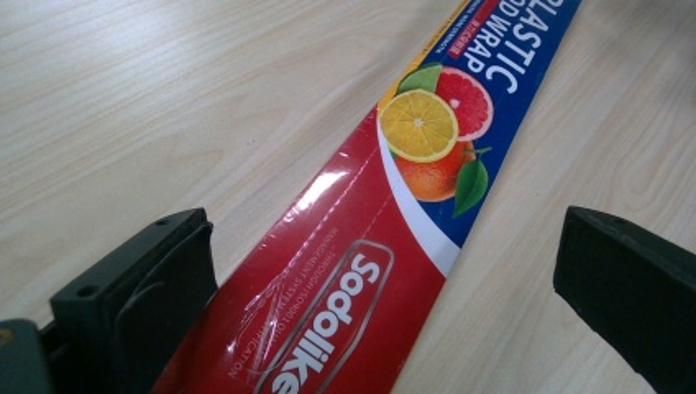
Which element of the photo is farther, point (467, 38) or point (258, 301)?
point (467, 38)

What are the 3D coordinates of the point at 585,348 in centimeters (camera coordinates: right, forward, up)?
(10.2, 15.2, -6.5)

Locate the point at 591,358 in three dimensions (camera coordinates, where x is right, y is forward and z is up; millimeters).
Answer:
(103, 150, -69)

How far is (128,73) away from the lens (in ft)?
0.611

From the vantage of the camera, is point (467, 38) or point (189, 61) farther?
point (189, 61)

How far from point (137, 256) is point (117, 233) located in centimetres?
10.0

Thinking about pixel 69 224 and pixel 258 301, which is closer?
pixel 258 301

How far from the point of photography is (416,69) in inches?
5.36

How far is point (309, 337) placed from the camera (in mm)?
96

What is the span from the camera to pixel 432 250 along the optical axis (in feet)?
0.358

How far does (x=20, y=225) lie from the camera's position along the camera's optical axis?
0.144 meters

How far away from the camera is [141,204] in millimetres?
155

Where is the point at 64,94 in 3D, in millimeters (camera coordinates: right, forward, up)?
(-140, 175, 51)

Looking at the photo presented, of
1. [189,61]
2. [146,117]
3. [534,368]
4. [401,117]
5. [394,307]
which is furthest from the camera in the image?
[189,61]

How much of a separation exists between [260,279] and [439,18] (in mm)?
222

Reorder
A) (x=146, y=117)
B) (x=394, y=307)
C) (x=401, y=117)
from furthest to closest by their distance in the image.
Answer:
(x=146, y=117), (x=401, y=117), (x=394, y=307)

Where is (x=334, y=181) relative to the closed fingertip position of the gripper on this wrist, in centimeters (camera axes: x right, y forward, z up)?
(-1.4, 0.1, 1.3)

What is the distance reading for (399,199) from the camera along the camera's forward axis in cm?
11.2

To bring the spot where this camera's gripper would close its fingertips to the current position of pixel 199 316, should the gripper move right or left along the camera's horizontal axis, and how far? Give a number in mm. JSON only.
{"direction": "left", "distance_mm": 44}

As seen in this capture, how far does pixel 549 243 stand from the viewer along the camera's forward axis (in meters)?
0.173

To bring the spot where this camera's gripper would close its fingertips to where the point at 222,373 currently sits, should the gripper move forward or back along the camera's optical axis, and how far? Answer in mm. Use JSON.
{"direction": "back", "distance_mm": 36}

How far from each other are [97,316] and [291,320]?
5.0cm

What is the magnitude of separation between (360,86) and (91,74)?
141mm

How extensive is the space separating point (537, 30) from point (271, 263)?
0.499ft

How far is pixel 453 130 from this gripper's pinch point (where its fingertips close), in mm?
42

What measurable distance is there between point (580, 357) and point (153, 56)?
25.4cm

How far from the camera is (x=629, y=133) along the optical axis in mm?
215
